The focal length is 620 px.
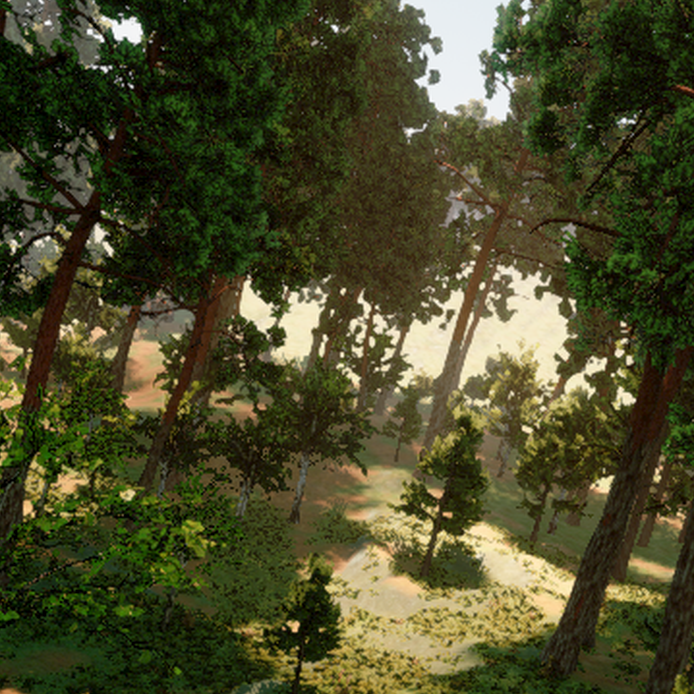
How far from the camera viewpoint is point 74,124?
19.5 metres

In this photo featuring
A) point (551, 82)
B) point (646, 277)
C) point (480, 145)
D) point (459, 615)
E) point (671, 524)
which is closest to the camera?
point (646, 277)

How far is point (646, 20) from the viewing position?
1627 centimetres

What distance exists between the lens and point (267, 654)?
20248 mm

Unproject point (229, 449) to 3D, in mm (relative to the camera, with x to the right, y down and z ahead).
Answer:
(-5576, 5236, 31091)

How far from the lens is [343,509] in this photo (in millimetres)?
39539

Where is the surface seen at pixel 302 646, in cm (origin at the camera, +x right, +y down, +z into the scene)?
(-107, 744, 1469)

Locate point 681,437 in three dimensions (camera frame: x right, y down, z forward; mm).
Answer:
(6424, 1738, 10938)

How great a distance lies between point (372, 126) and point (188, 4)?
4015 centimetres

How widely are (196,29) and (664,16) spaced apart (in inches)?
454

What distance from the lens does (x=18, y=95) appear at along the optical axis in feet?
60.0

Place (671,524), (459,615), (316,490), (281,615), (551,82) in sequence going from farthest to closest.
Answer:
(671,524), (316,490), (281,615), (459,615), (551,82)

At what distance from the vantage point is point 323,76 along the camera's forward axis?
3395 centimetres

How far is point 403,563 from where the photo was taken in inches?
1210

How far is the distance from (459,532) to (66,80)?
24.0m

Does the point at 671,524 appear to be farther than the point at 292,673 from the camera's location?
Yes

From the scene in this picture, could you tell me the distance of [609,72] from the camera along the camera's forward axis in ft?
62.2

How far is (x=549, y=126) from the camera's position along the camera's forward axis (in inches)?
783

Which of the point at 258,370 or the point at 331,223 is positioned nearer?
the point at 258,370

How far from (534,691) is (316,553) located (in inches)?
699

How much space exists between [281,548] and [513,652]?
16.2 meters

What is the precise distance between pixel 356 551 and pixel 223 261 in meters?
18.5
